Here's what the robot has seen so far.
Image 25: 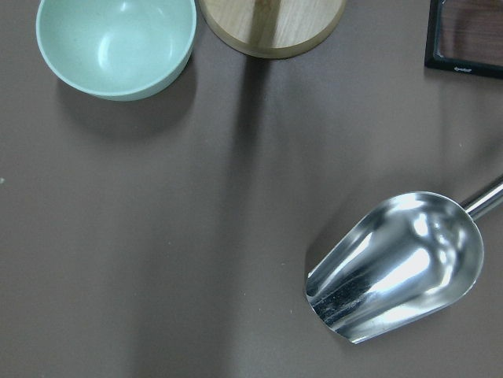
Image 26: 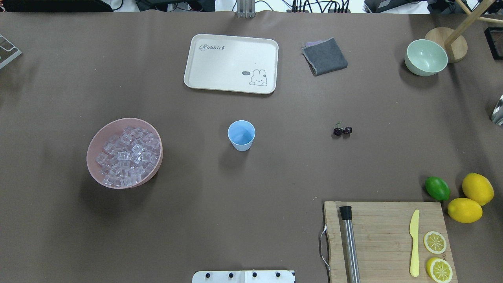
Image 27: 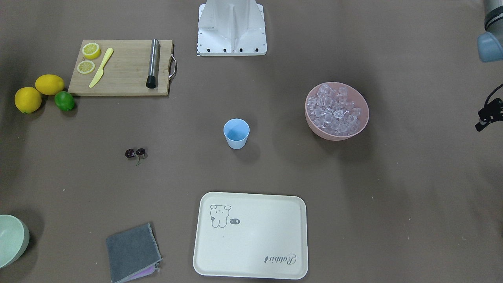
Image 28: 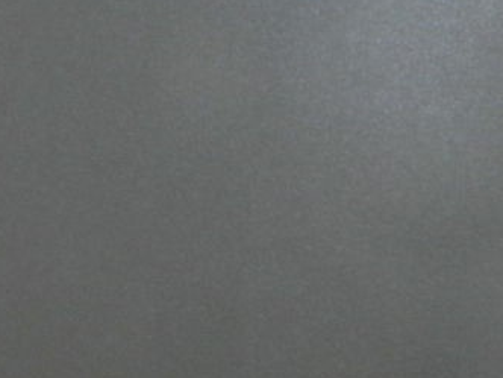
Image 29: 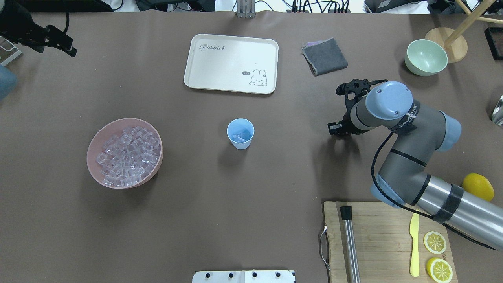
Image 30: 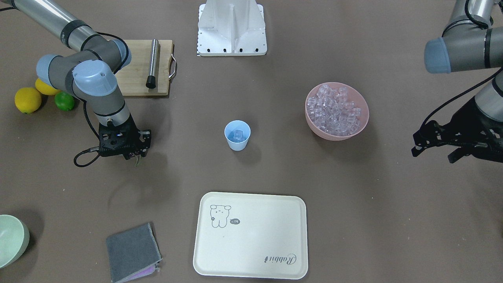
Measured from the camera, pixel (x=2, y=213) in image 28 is one hundred sixty-four millimetres away.
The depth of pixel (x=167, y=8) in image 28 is one hundred seventy-five millimetres.
